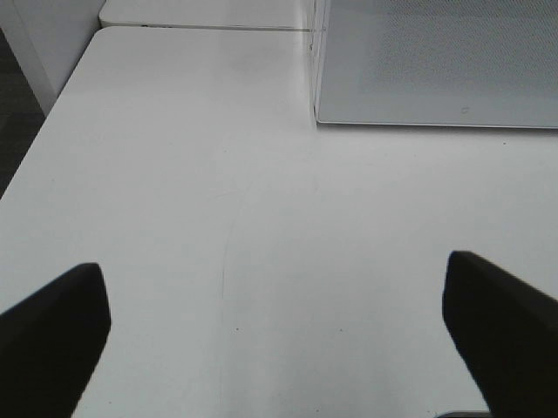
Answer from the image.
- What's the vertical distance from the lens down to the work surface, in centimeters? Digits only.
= 36.3
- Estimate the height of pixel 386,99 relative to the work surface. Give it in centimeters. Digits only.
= 4.8
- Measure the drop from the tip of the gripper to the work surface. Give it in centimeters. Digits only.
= 25.0
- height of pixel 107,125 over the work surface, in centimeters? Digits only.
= 0.0
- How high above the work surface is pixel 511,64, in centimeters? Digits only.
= 9.5
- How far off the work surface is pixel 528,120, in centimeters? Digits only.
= 1.7
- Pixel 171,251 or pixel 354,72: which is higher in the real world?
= pixel 354,72
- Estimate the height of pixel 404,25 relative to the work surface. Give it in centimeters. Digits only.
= 14.0
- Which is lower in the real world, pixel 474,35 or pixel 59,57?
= pixel 59,57
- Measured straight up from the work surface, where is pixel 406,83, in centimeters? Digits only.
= 6.9
